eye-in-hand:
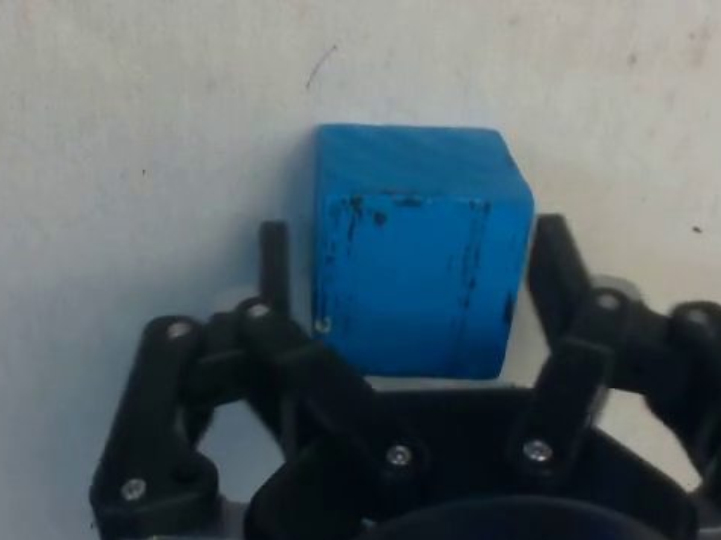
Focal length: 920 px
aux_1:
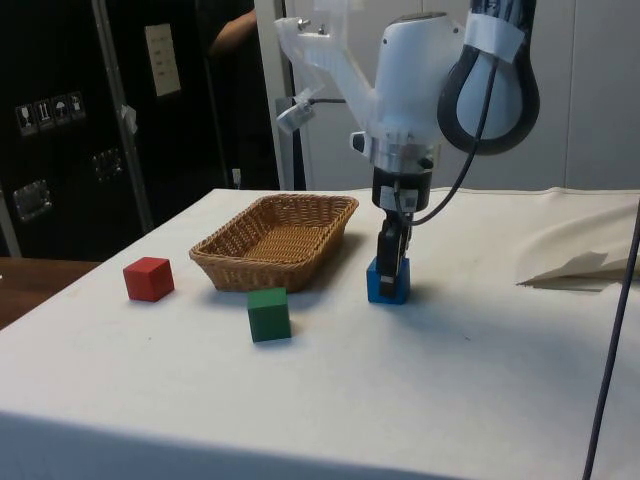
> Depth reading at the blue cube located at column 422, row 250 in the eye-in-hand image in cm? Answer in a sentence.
The estimated depth of the blue cube located at column 422, row 250 in the eye-in-hand image from the camera is 21.5 cm.
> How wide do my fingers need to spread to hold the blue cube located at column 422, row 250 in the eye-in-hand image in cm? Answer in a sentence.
A grasp on the blue cube located at column 422, row 250 in the eye-in-hand image requires a jaw opening of about 5.0 cm.
